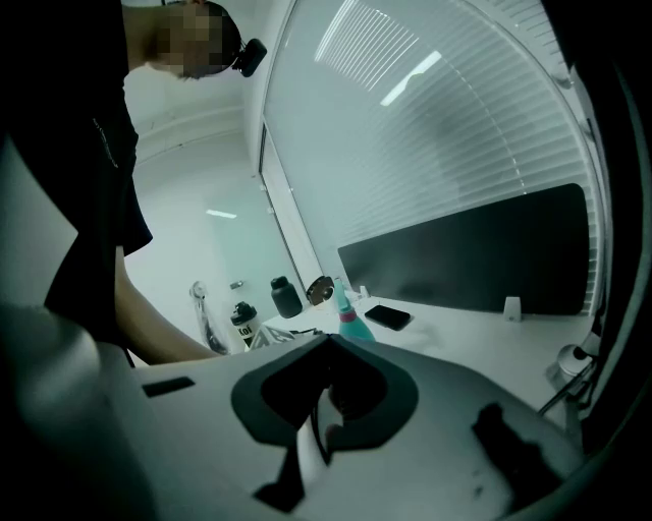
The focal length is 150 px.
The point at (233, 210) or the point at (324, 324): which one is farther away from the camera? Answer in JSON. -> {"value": "point at (233, 210)"}
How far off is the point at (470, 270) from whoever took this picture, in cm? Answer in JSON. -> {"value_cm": 27.1}
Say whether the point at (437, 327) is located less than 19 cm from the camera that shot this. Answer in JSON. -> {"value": false}
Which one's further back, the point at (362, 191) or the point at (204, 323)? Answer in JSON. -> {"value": "point at (204, 323)"}
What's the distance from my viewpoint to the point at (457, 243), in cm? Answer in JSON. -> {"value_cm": 27.9}
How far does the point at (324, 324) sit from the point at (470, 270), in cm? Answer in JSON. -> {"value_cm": 50.4}
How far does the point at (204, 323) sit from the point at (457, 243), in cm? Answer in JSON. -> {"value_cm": 171.0}
